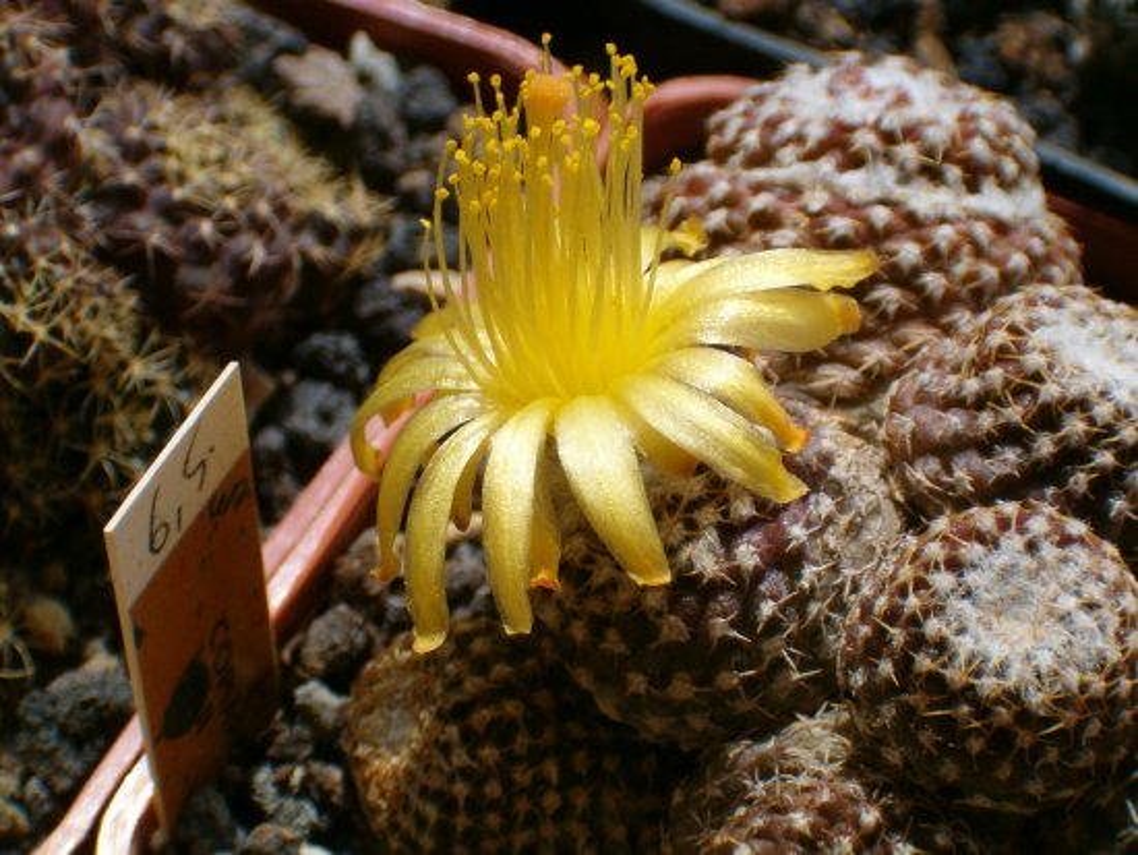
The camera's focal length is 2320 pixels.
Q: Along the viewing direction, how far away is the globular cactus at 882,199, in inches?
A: roughly 6.1 in
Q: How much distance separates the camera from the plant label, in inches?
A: roughly 5.7 in
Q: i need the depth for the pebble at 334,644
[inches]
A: roughly 6.4 in
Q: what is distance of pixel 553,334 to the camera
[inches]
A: roughly 5.6 in
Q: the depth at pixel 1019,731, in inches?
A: roughly 5.0 in
